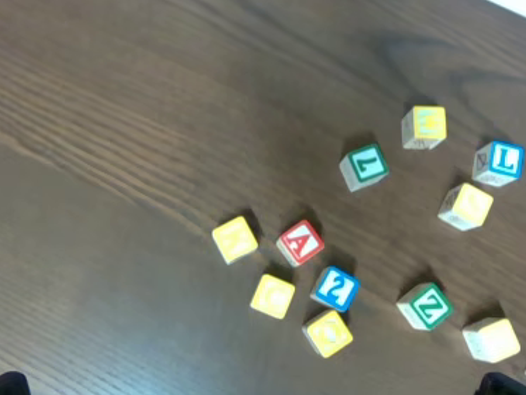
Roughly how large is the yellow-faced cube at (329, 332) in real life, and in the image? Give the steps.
Real span ≈ 3.3 cm
Endpoints: (311, 344), (344, 323)
Span in pixels = √((344 − 311)² + (344 − 323)²) = 39 px
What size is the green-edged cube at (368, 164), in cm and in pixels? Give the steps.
Real span ≈ 3.8 cm
Endpoints: (343, 175), (383, 159)
Span in pixels = √((383 − 343)² + (175 − 159)²) = 43 px
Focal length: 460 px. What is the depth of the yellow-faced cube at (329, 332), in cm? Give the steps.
Depth = focal length × real span ÷ span in pixels = 460 × 3.3 ÷ 39 = 38.9 cm
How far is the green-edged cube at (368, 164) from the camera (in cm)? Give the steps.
Depth = focal length × real span ÷ span in pixels = 460 × 3.8 ÷ 43 = 40.7 cm
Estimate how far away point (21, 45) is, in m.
0.442
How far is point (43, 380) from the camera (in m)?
0.396
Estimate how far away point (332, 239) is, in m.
0.428
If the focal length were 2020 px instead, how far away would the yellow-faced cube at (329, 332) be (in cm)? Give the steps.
Depth = focal length × real span ÷ span in pixels = 2020 × 3.3 ÷ 39 = 170.9 cm
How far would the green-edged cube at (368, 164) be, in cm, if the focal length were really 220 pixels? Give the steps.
Depth = focal length × real span ÷ span in pixels = 220 × 3.8 ÷ 43 = 19.4 cm
